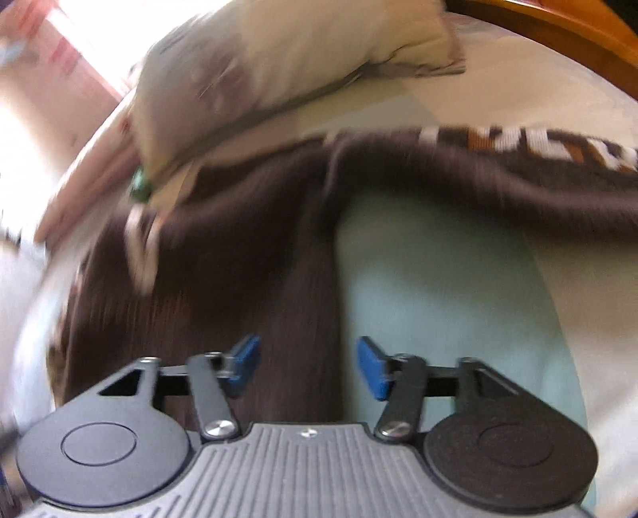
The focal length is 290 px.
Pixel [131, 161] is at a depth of 0.741 meters.
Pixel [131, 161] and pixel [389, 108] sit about 0.762 meters from each other.
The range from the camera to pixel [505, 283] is 0.180 meters.
